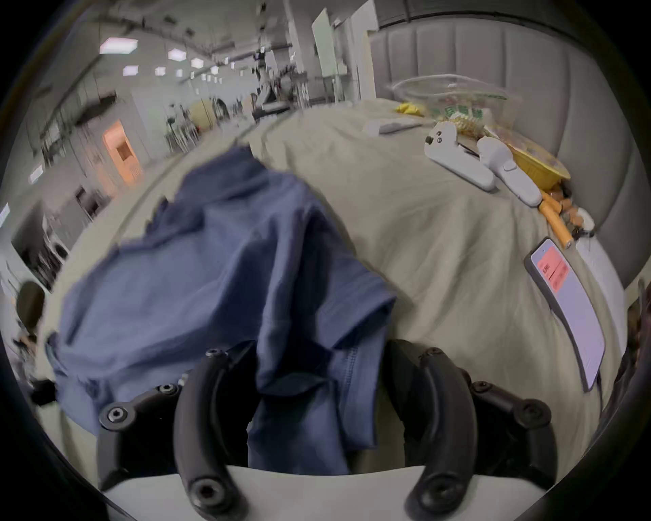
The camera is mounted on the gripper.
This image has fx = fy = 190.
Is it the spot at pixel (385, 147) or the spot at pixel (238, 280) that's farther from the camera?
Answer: the spot at pixel (385, 147)
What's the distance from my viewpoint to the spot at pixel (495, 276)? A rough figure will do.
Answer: 102 millimetres
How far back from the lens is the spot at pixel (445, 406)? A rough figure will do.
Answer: 46 millimetres
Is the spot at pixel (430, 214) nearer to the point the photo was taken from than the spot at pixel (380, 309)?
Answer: no
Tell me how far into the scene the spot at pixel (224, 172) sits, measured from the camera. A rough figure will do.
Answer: 223 millimetres
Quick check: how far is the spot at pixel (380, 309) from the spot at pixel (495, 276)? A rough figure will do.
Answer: 93 millimetres
